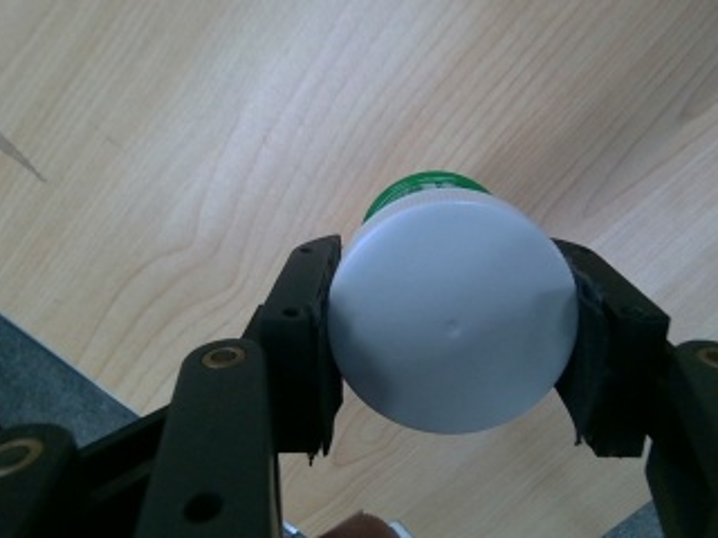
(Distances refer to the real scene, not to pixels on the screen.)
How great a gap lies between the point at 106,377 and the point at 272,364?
20.1 cm

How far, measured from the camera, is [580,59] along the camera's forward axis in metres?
0.18

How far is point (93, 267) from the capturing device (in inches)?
9.00

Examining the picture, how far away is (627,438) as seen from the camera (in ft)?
0.26

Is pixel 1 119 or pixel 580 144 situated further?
pixel 1 119

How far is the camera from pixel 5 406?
1091mm

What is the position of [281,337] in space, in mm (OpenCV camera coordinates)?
(-12, 11, 78)

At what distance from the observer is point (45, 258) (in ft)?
0.76

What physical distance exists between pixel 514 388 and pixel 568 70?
14.2 cm

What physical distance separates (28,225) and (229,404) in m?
0.21

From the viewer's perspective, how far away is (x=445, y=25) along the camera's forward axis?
0.18 meters

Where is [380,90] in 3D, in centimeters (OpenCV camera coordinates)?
(0.9, -6.9, 18.9)

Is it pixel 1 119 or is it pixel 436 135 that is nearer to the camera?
pixel 436 135

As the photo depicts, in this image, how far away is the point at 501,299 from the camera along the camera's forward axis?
83 mm

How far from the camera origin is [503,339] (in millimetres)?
84

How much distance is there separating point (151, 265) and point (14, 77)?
0.304 feet

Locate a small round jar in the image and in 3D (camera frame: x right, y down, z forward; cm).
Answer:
[452,330], at (1.6, 1.1, 8.4)
